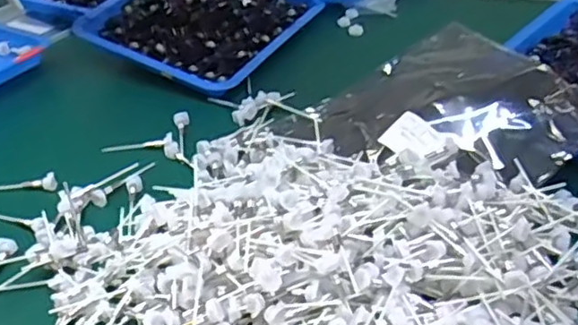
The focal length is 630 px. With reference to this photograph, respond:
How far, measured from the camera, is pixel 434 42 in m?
0.84

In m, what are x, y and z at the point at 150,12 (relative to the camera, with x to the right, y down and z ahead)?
(-0.203, -0.218, 0.930)

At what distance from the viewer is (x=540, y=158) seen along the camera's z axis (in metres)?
0.68

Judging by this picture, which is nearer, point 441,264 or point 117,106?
point 441,264

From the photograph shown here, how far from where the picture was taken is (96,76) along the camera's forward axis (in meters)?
0.90

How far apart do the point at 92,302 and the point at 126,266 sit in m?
0.05

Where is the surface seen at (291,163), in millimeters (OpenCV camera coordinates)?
(2, 2, 628)

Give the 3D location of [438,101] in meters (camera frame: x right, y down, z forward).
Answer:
(0.170, -0.068, 0.731)

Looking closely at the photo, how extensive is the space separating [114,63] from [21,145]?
0.21m

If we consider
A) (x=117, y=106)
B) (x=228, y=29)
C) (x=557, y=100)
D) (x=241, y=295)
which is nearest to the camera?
(x=241, y=295)

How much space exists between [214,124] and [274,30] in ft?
0.83

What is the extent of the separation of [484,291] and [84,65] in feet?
2.18

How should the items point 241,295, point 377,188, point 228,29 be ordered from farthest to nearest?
point 228,29 > point 377,188 > point 241,295

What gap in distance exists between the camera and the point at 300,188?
1.970 ft

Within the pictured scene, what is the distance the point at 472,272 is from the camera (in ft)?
1.69

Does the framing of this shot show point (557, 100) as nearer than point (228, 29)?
Yes

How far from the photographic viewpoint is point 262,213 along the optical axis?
1.839ft

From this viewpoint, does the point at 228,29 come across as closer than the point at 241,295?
No

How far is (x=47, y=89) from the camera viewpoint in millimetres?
877

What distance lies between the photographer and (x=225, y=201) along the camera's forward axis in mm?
575

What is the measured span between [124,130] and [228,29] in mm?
234

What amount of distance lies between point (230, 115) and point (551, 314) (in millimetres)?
460

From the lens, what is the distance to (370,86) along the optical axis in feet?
2.72
